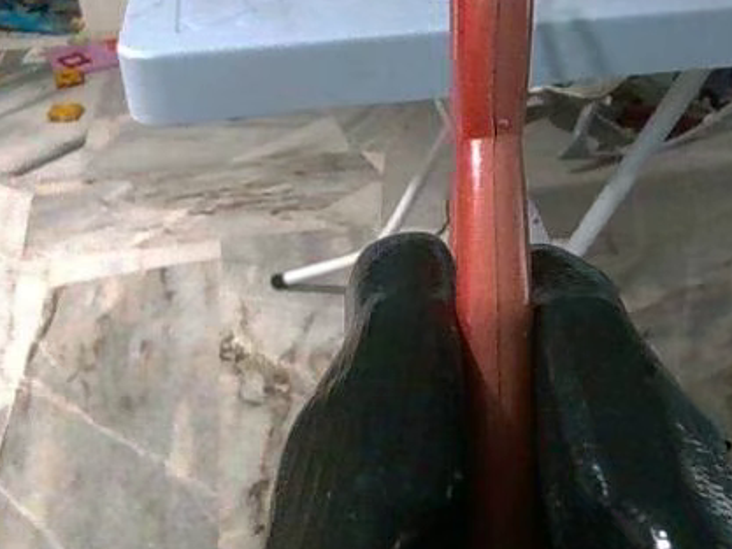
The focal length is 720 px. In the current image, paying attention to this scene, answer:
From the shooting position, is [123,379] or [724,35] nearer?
[724,35]

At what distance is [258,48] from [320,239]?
979 mm

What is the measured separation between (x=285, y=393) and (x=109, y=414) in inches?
9.78

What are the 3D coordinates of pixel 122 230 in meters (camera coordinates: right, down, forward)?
(-0.458, -0.085, 1.396)

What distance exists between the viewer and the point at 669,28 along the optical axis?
431 millimetres

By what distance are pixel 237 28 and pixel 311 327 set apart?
822 mm

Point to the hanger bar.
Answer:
(490, 71)

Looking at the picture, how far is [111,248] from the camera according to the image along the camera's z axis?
135.5cm

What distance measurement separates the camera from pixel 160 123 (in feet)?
1.345

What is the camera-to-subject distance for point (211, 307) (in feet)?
4.047

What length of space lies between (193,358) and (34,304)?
1.034 ft

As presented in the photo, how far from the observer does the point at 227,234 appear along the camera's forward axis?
1.381 meters

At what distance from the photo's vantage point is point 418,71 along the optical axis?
415mm

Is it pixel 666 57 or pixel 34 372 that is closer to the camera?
pixel 666 57

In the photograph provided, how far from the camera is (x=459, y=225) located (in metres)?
0.085

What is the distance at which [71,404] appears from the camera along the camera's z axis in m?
1.092

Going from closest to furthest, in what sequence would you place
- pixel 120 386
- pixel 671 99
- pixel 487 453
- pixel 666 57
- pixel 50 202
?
pixel 487 453
pixel 666 57
pixel 671 99
pixel 120 386
pixel 50 202

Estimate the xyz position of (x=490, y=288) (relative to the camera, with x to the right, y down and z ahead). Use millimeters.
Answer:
(14, 2, 78)
